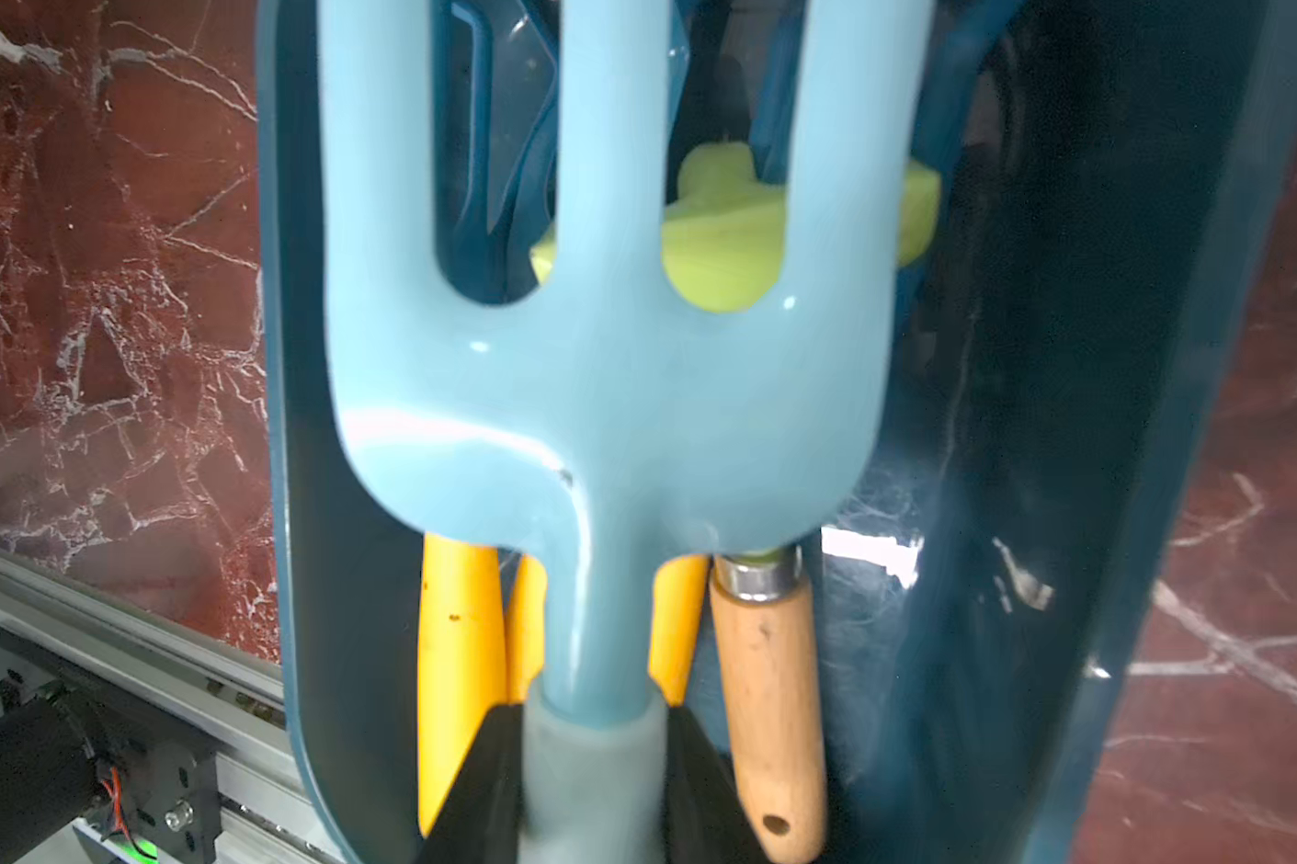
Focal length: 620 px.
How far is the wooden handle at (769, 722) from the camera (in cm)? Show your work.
True size ≈ 2.2 cm
Endpoints: (728, 726), (820, 719)
Size in the image = √((820 - 728)² + (726 - 719)²) = 92 px
Distance = focal length · true size / size in the image = 620 · 2.2 / 92 = 14.8 cm
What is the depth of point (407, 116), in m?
0.068
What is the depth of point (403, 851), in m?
0.172
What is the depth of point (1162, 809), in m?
0.147
